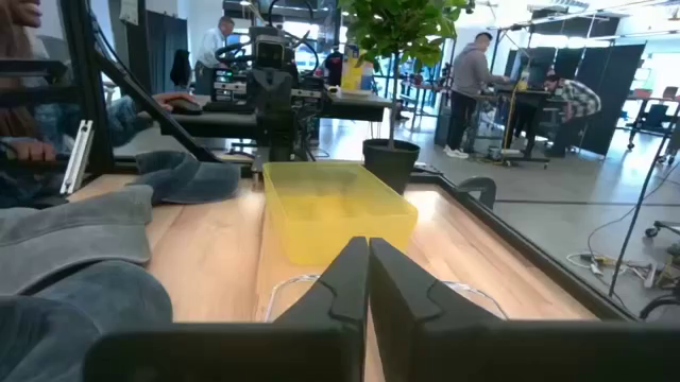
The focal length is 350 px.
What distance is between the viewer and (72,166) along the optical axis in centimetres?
61.7

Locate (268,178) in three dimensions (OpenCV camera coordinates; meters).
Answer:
(-0.110, -0.022, 0.544)

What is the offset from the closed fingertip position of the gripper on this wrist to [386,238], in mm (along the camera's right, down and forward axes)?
(55, 43, 356)

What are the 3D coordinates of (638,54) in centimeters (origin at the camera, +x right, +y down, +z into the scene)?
(357.9, -164.7, 406.9)

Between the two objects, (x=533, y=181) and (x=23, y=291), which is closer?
(x=23, y=291)

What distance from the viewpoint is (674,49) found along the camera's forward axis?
4.174m

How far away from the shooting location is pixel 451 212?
659 mm

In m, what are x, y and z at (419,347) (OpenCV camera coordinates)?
(0.015, 0.028, 0.062)

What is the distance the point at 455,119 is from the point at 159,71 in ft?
12.275

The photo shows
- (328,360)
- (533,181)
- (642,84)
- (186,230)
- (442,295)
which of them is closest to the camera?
(328,360)

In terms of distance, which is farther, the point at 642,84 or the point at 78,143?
the point at 642,84

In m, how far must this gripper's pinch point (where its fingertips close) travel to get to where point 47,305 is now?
0.313

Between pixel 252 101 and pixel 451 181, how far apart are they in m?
0.470

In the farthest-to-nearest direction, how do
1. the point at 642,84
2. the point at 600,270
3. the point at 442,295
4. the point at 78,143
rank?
1. the point at 642,84
2. the point at 600,270
3. the point at 78,143
4. the point at 442,295

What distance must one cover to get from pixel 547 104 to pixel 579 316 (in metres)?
4.956

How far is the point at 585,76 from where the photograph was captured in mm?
4559

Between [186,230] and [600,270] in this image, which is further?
[600,270]

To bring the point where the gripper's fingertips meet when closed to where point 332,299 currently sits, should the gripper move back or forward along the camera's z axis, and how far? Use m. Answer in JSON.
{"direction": "back", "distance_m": 0.044}

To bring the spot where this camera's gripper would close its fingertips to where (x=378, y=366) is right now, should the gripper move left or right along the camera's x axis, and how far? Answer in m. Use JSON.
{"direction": "right", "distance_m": 0.026}

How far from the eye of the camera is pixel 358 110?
3.523ft

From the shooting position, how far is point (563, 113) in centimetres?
445.3

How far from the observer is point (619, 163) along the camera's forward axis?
5.014m

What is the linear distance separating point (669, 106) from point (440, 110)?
2.751 m

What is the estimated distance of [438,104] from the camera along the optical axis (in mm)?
4984

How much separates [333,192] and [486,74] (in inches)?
161.03

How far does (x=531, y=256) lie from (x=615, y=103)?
512.2 cm

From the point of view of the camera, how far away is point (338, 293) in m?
0.068
